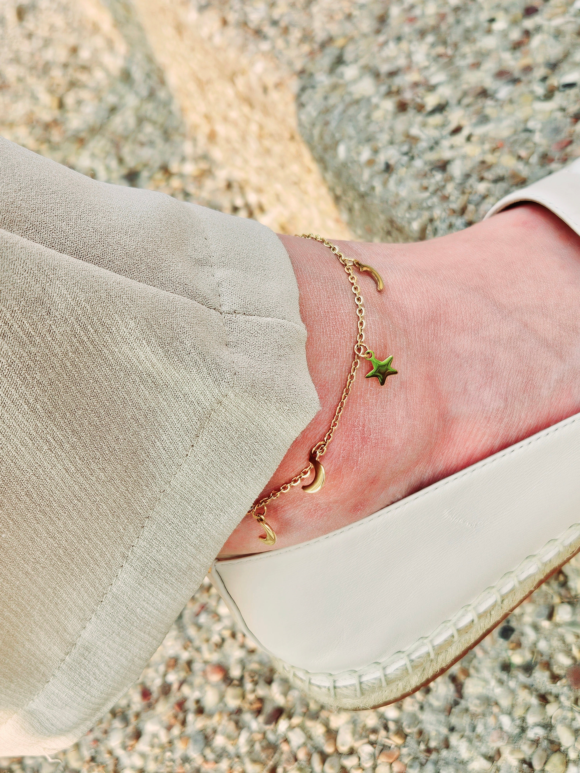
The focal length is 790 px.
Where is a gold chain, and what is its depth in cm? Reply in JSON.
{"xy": [346, 391], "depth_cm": 21.7}
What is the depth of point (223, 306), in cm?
18.8
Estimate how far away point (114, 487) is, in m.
0.177
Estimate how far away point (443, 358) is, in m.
0.237
